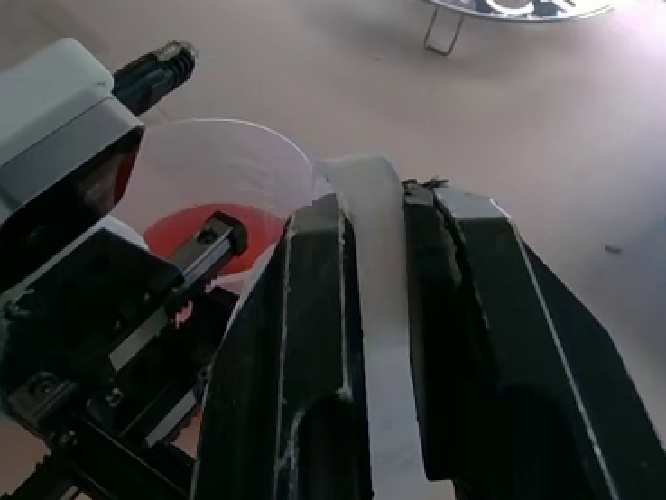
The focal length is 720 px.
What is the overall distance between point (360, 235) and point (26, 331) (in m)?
0.125

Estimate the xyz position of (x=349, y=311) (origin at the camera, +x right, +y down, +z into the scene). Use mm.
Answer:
(1, 6, 71)

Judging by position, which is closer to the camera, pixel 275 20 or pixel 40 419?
pixel 40 419

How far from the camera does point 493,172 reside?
1.446 feet

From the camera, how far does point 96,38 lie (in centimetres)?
51.3

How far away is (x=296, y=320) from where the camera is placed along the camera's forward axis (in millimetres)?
69

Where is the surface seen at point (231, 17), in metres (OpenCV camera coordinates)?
(-0.079, -0.181, 0.536)

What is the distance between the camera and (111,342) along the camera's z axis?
188mm

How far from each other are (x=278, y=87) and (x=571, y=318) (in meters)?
0.433

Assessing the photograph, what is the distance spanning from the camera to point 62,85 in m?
0.148

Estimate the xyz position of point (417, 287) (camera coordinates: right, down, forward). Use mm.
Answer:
(9, 4, 80)

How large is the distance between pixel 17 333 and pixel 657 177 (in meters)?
0.387

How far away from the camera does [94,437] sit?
0.177m

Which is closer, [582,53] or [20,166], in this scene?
[20,166]

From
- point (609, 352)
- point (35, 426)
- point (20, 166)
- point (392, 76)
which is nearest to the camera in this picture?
point (609, 352)

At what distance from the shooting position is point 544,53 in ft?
1.720

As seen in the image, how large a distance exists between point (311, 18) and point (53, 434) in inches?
16.81

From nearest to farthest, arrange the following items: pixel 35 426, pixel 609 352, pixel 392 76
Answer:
pixel 609 352
pixel 35 426
pixel 392 76

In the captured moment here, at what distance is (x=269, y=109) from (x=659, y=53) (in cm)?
29.8

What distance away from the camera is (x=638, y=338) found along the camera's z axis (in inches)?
14.50

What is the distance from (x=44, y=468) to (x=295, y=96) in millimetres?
338

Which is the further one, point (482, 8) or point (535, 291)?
point (482, 8)

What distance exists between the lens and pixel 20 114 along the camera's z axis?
142 mm
